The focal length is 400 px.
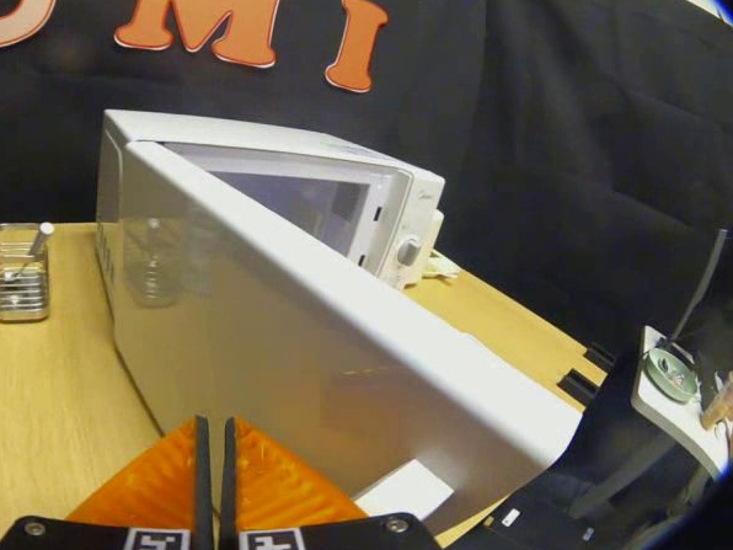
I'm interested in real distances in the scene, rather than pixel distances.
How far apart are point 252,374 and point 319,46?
880 mm

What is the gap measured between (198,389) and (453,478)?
6.54 inches

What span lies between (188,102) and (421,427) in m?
0.781

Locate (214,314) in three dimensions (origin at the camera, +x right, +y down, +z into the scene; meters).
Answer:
(-0.077, 0.024, 0.194)

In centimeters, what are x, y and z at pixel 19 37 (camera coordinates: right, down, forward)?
(-54.1, -49.0, 37.7)

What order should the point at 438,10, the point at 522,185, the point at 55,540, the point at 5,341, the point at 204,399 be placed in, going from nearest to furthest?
the point at 55,540 → the point at 204,399 → the point at 5,341 → the point at 438,10 → the point at 522,185

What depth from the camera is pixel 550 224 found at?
46.48 inches

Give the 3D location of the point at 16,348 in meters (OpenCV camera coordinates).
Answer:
(-0.345, 0.097, 0.290)

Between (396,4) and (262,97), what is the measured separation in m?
0.524

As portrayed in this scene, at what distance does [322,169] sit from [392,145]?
2.383ft

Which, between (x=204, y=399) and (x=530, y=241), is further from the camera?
(x=530, y=241)

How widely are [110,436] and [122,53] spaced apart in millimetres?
716

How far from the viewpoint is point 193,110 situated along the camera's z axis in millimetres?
678

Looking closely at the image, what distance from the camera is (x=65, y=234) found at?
0.550 m

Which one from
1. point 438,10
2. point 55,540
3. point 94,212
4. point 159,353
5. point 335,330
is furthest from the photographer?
point 438,10

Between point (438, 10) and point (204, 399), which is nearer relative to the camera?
point (204, 399)

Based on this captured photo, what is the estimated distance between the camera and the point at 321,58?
2.621 ft

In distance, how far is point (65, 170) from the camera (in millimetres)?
569

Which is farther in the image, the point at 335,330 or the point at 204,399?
the point at 204,399

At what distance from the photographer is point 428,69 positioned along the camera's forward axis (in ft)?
3.372

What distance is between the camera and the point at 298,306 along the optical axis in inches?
5.98

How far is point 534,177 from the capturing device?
118.2 cm

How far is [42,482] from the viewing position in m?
0.185
